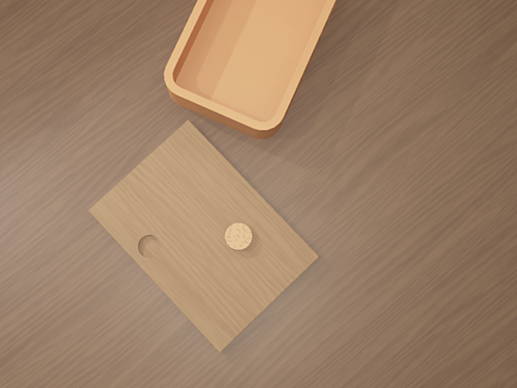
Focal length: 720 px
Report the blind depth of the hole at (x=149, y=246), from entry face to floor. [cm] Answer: 0.5 cm
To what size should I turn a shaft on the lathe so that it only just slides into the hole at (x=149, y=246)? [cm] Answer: 2.3 cm
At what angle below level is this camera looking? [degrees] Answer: 82 deg
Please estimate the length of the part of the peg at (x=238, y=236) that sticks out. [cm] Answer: 0.9 cm
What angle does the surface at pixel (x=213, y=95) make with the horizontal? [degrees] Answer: 0 deg
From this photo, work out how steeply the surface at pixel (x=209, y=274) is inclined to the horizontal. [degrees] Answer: 0 deg
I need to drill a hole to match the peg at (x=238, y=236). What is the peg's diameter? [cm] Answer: 2.7 cm
